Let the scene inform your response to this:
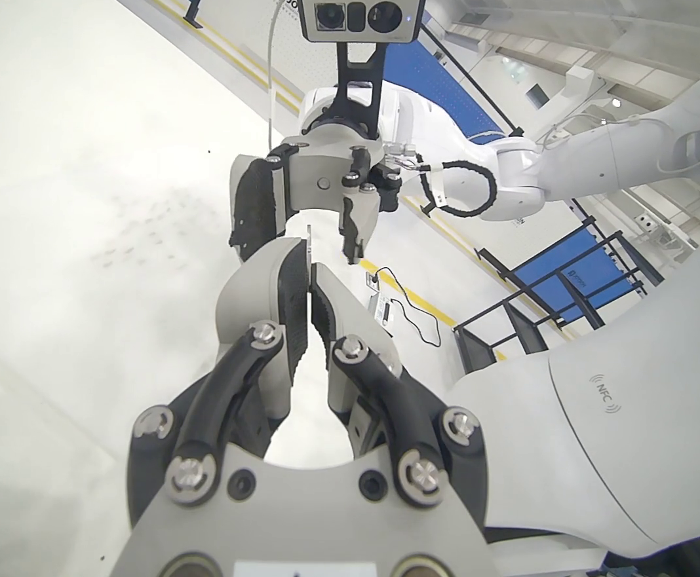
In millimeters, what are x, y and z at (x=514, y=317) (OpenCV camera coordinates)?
(989, 176, 2006)

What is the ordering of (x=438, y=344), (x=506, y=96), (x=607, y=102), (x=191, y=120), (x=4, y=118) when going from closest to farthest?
(x=4, y=118) < (x=191, y=120) < (x=438, y=344) < (x=607, y=102) < (x=506, y=96)

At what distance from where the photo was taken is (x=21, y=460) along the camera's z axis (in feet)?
0.452

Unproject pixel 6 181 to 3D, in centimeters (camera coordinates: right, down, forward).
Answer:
(-25.6, -7.9, 18.9)

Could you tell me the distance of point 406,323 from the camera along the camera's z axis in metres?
2.013

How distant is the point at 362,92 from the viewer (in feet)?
0.763

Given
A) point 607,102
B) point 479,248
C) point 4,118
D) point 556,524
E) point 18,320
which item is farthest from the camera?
point 607,102

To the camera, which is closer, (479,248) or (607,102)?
(479,248)

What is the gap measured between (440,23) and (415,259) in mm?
4727

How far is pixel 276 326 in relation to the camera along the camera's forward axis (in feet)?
0.286

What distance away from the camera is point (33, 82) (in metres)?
0.241

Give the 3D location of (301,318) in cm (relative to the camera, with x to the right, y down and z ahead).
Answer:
(-1.9, 1.2, 12.0)

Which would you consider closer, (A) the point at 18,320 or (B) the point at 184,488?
(B) the point at 184,488

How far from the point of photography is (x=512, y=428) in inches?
13.94

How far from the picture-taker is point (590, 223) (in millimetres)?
3143

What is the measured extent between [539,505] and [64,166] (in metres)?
0.542

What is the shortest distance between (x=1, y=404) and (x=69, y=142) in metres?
0.233

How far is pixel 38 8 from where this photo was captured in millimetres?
288

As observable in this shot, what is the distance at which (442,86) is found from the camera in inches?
96.23

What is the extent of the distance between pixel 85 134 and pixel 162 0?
288.7cm

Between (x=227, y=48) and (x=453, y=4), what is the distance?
4686 mm

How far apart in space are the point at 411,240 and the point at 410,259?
1.192 ft

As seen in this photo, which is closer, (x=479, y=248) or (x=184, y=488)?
(x=184, y=488)
